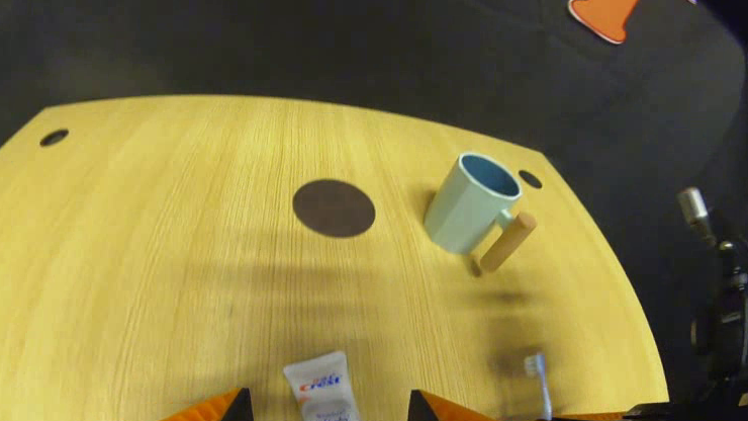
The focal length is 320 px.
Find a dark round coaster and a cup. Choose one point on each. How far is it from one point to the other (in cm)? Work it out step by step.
Dark round coaster: at (332, 205), depth ≈ 36.7 cm
Cup: at (480, 192), depth ≈ 28.8 cm
Difference in the image plane ≈ 14.6 cm
Depth difference = 36.7 - 28.8 = 7.9 cm
Straight-line distance = √(difference in the image plane² + depth difference²) = √(14.6² + 7.9²) = 16.6 cm
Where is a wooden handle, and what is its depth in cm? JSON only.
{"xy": [511, 238], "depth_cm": 29.1}
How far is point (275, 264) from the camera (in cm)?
30.2
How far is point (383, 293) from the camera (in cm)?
30.4
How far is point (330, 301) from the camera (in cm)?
28.9
